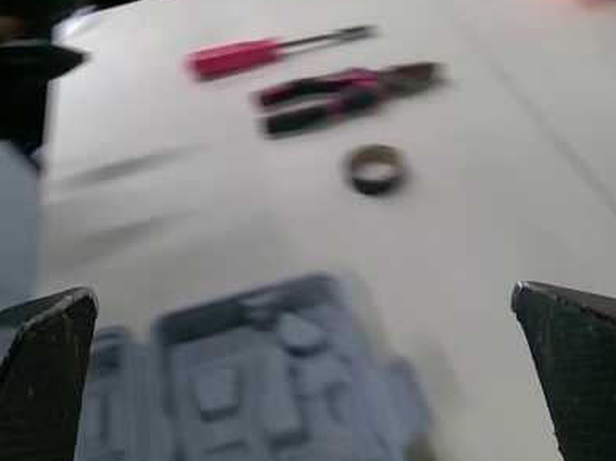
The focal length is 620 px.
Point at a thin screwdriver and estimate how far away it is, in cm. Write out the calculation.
Location: (217, 62)
Opposite edges: (192, 67), (371, 28)
Apparent size = sqrt((371 - 192)^2 + (67 - 28)^2) = 183 px
True size: about 17.5 cm
Depth = focal length * true size / apparent size = 620 * 17.5 / 183 = 59.3 cm
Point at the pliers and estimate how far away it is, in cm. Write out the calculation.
Location: (357, 90)
Opposite edges: (267, 113), (440, 70)
Apparent size = sqrt((440 - 267)^2 + (113 - 70)^2) = 178 px
True size: about 14.8 cm
Depth = focal length * true size / apparent size = 620 * 14.8 / 178 = 51.6 cm
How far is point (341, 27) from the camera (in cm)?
60.7
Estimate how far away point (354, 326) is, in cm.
35.6
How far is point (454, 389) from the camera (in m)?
0.333
